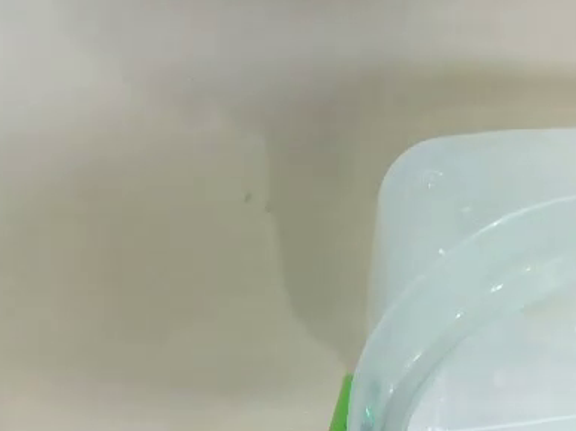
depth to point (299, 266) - 21.6 cm
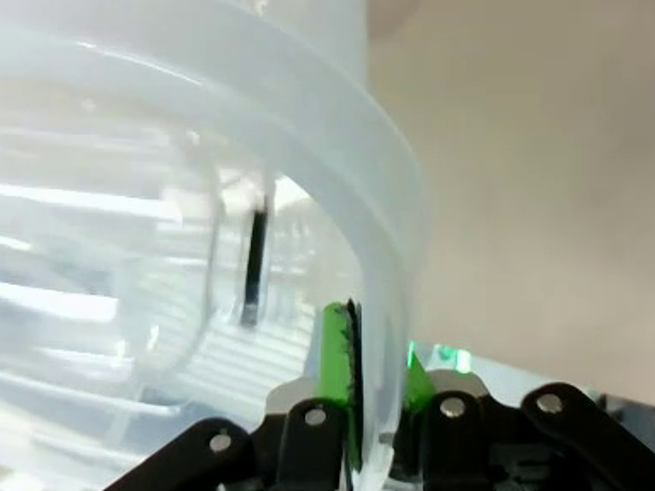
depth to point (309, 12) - 25.0 cm
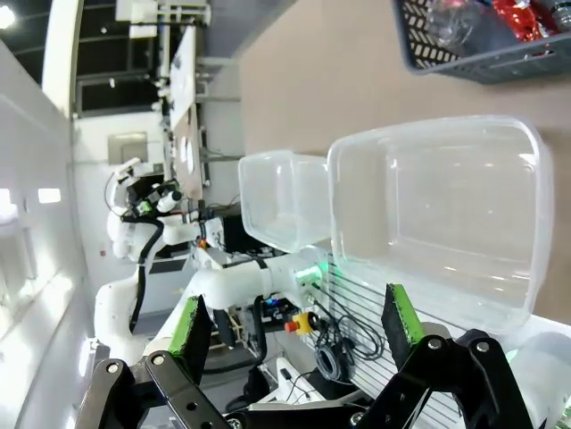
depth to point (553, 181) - 26.7 cm
